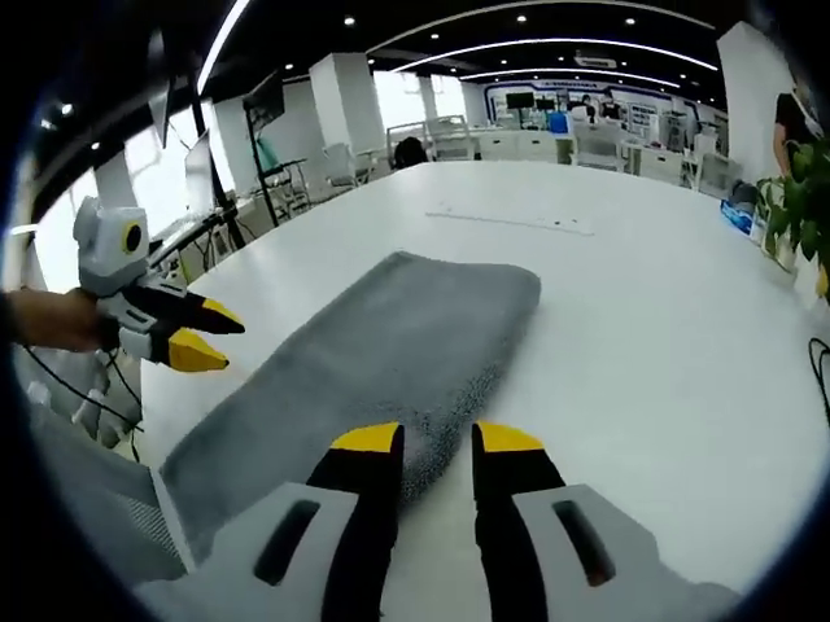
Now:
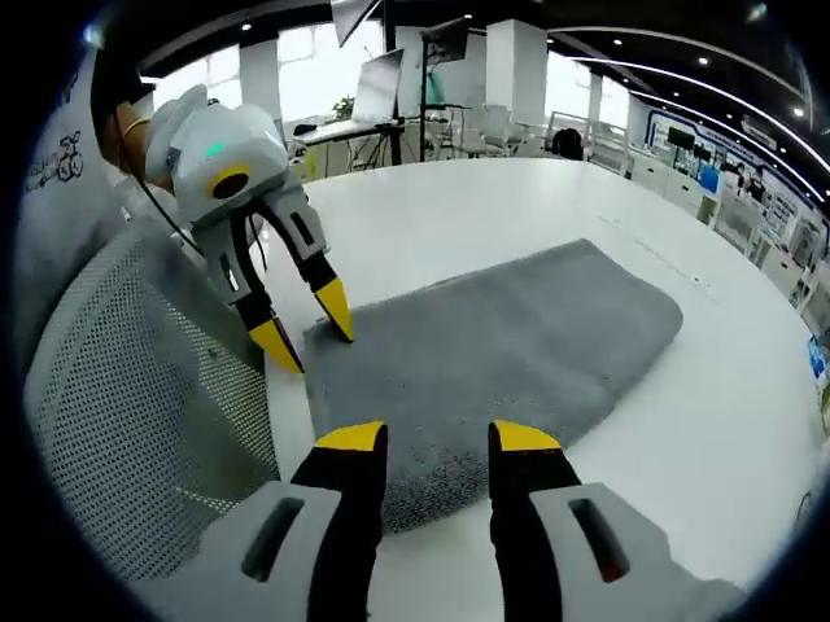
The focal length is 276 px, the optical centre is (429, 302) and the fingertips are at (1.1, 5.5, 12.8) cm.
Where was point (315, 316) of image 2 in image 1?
[185, 431]
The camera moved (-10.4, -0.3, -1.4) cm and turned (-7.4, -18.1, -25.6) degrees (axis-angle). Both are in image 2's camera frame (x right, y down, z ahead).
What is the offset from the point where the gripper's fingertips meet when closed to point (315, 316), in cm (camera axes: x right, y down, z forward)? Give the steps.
Same point in image 1: (185, 431)
Lens distortion: too large to triangulate
Depth by eye: about 24.8 cm
Right of the camera: about -10.9 cm
Down from the camera: about 1.3 cm
From the fingertips = (right, down, depth) - fingertips = (-10.9, 1.3, 24.8) - (1.1, 5.5, 12.8) = (-12.0, -4.2, 12.0) cm
Between the fingers? no
